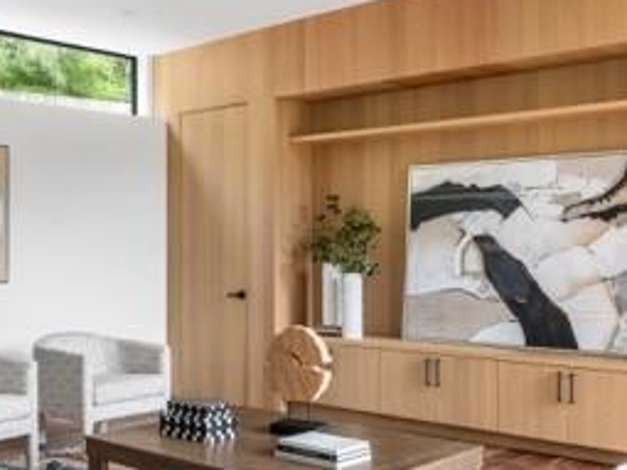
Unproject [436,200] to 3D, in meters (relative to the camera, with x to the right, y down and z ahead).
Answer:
(0.81, -0.23, 6.05)

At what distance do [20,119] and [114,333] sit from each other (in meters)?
1.81

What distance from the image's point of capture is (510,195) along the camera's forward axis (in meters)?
5.73

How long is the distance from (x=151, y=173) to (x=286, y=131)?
3.95 ft

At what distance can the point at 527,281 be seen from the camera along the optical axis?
18.4 ft

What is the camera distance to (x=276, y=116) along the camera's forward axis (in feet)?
21.3

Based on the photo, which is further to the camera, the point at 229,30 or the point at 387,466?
the point at 229,30

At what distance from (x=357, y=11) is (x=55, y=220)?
2594 millimetres

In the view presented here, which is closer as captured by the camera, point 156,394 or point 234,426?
point 234,426

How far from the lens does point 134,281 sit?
681cm

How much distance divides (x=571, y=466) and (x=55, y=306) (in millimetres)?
3584

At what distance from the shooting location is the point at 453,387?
18.3 feet

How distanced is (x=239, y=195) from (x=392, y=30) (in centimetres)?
170

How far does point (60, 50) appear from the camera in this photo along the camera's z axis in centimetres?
666

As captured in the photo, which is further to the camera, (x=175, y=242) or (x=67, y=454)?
(x=175, y=242)

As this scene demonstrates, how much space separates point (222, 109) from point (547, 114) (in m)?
2.53

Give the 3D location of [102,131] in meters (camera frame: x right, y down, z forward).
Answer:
(-1.63, -0.79, 6.54)

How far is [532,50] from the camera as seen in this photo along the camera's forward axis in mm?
5315

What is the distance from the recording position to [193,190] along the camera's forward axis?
698 centimetres

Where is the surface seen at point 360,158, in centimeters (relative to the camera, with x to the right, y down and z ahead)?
(32, -56, 653)

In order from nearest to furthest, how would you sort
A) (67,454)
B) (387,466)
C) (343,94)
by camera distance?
(387,466) < (67,454) < (343,94)

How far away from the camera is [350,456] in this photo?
3.25 metres

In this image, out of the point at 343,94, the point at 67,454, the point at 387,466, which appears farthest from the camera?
the point at 343,94
